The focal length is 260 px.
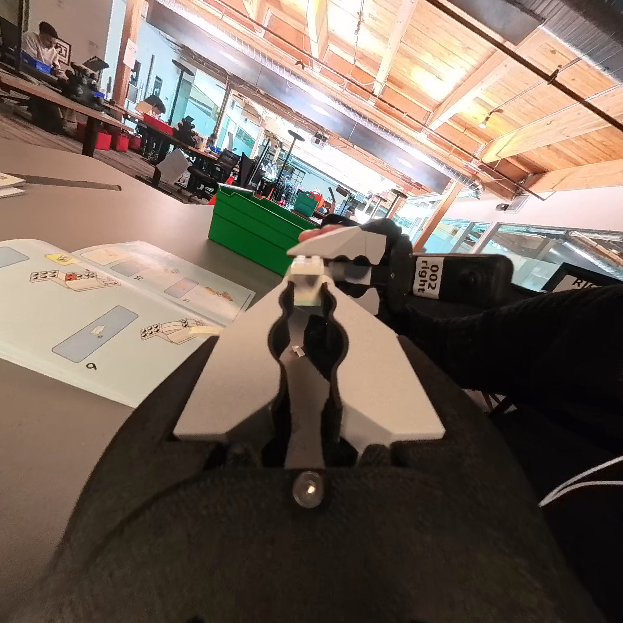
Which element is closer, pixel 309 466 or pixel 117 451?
pixel 117 451

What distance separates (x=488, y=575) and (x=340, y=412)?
0.04 metres

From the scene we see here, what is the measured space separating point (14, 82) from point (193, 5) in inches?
183.48

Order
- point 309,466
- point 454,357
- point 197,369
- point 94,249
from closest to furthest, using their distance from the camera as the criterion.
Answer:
point 197,369
point 309,466
point 94,249
point 454,357

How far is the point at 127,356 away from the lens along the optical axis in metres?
0.18

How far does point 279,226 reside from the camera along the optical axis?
479mm

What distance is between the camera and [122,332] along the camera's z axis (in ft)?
0.61

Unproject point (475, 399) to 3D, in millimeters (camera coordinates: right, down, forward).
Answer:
(717, 384, 1140)

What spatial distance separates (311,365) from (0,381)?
231 millimetres

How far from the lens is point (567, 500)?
7.97 inches

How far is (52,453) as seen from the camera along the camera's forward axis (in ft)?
0.41

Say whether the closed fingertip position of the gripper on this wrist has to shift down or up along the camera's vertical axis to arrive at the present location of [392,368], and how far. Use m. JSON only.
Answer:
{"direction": "down", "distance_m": 0.033}

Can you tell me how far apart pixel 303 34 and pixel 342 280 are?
22.122ft

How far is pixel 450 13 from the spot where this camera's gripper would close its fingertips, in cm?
372.1

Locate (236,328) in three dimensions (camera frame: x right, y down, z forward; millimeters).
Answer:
(-28, 7, 98)

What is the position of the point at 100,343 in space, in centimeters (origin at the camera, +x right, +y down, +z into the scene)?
(-14.0, 2.1, 17.4)

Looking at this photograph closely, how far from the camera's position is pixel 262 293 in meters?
0.41

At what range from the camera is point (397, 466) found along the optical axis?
62 mm

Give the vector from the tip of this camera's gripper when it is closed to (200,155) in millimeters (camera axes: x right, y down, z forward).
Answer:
(-1666, -2317, 3766)

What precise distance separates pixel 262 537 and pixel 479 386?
435mm

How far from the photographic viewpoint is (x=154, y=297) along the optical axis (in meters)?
0.23

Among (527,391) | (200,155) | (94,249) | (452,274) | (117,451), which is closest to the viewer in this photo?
(117,451)

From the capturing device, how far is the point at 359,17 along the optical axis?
380.5cm

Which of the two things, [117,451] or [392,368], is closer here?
[117,451]

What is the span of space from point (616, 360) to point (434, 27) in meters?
4.96

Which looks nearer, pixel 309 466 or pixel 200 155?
pixel 309 466

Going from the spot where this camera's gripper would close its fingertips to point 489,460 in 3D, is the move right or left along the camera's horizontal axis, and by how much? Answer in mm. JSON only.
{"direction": "right", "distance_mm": 40}
